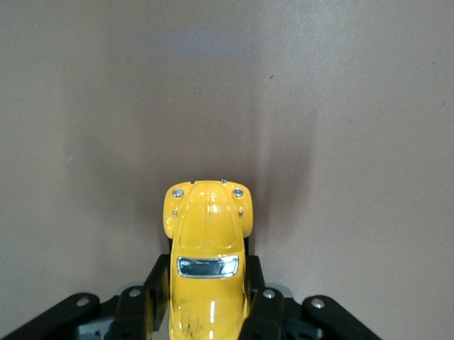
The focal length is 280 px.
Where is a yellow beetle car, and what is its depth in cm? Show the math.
Position in the image: (207, 219)
Opposite edges: (170, 259), (245, 259)
Apparent size = 245 - 170 = 75 px
Real size ~ 3.6 cm
Distance from the camera = focal length * real size / apparent size = 280 * 3.6 / 75 = 13.4 cm
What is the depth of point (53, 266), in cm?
16.8
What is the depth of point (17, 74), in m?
0.153
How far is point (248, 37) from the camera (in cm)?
14.4
